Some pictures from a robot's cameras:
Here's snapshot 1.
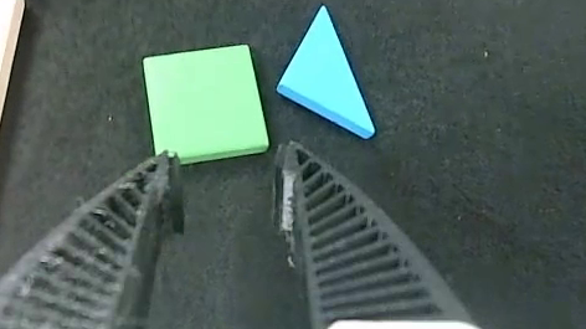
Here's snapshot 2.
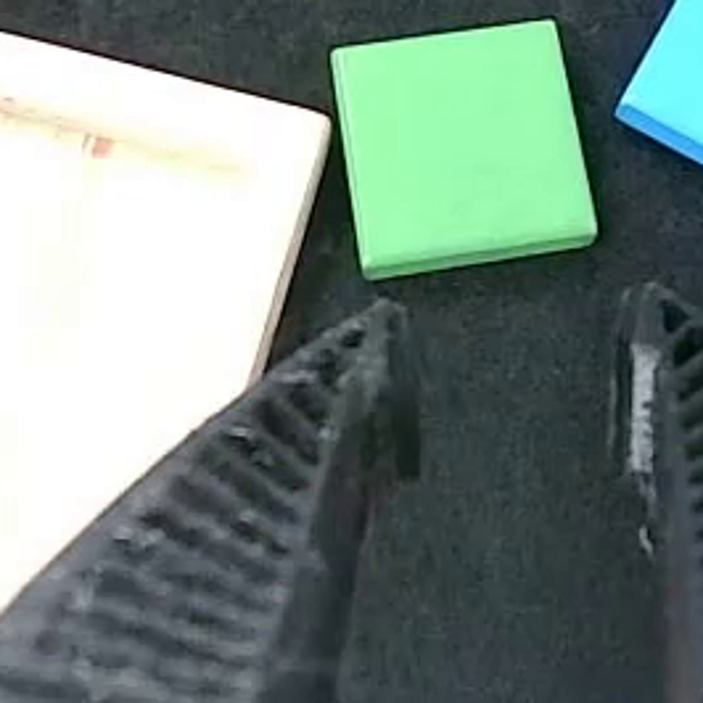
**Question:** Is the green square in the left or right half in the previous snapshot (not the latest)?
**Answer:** left

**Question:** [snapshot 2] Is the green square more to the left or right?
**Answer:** right

